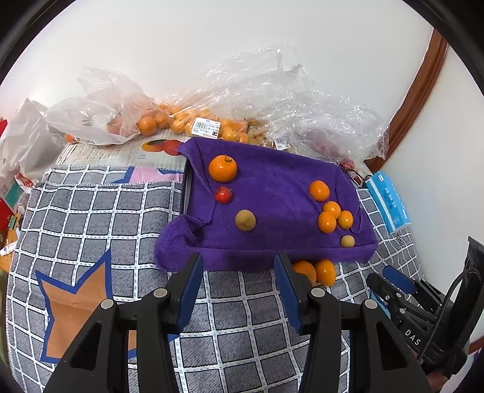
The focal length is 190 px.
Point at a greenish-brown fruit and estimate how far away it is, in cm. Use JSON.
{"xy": [245, 220], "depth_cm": 23.4}
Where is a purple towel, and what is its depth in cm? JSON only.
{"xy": [272, 184], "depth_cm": 32.1}
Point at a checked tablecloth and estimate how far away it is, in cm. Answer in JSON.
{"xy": [100, 212], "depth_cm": 20.5}
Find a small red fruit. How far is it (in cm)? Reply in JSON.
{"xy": [223, 194], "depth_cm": 25.3}
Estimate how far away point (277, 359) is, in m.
0.156
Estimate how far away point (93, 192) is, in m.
0.217
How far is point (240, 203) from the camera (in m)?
0.277
